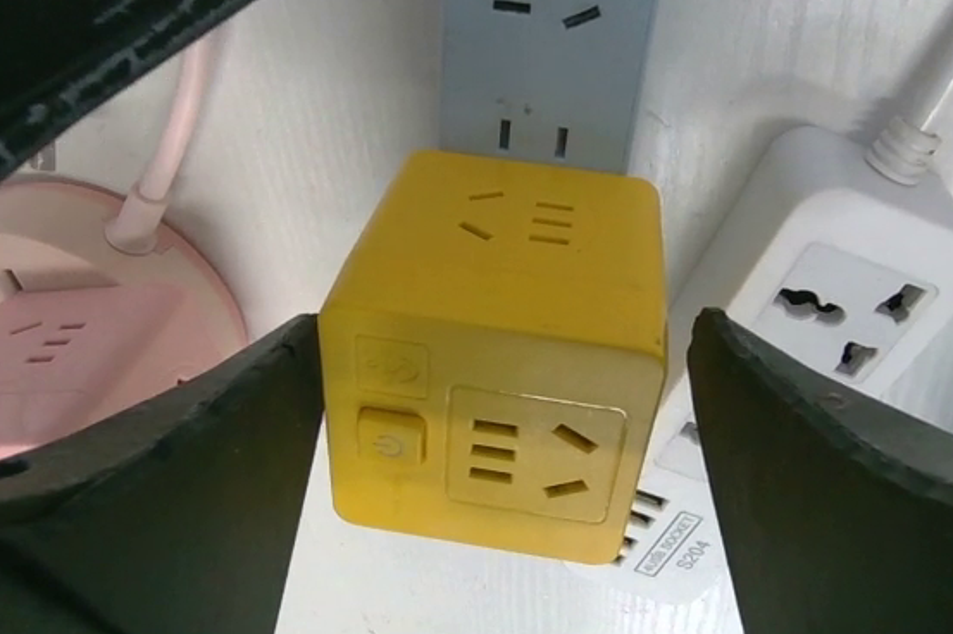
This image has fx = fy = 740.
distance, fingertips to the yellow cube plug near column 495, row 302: 2.8 cm
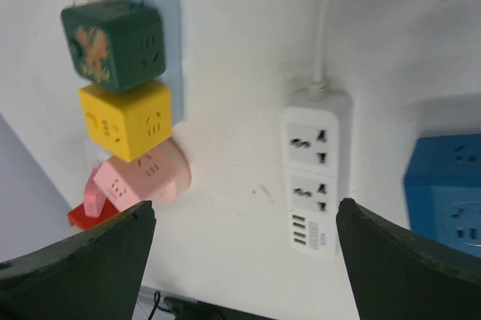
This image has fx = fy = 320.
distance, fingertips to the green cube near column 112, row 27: 16.9 cm
